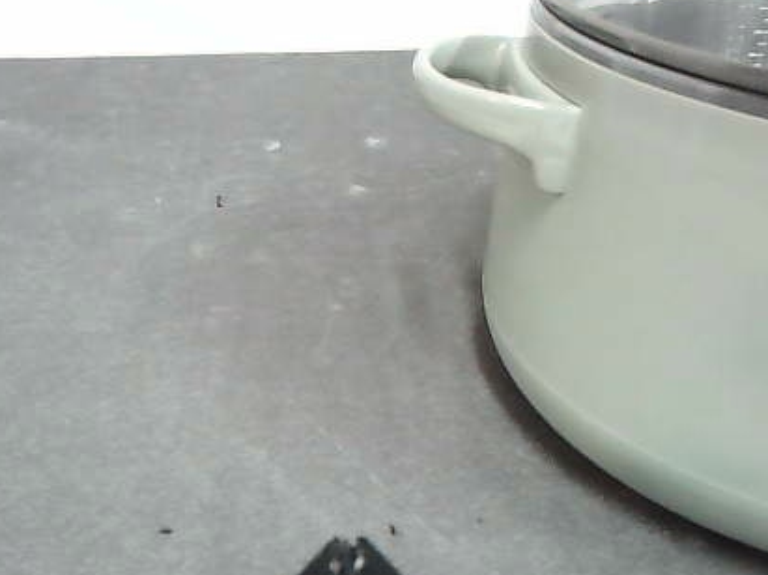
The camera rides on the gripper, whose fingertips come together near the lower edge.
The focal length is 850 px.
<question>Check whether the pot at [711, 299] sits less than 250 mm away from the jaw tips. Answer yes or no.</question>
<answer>Yes</answer>
